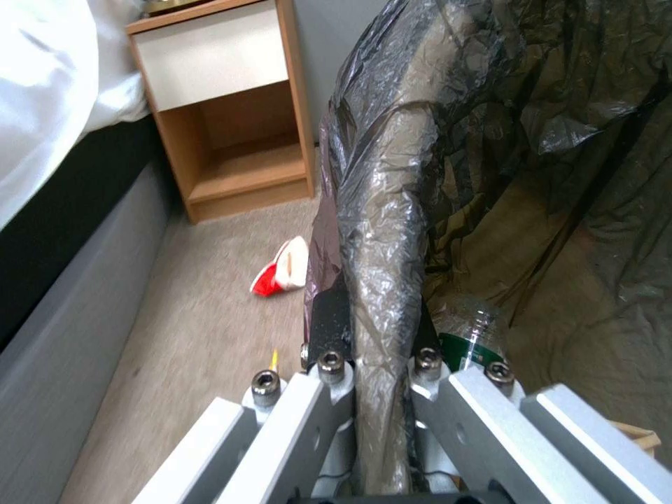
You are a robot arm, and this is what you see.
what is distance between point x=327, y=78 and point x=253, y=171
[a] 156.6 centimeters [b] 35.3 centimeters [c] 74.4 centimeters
b
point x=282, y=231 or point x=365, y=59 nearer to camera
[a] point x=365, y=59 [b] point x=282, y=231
a
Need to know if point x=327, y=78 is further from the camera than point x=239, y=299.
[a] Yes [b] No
a
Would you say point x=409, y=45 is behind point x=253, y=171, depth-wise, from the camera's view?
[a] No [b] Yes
a
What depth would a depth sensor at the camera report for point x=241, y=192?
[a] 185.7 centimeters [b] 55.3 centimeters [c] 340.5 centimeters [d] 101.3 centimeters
d
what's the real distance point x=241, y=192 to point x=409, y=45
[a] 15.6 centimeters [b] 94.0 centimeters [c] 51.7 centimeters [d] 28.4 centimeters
b
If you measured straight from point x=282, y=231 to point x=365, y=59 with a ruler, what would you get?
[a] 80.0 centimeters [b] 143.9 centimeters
a
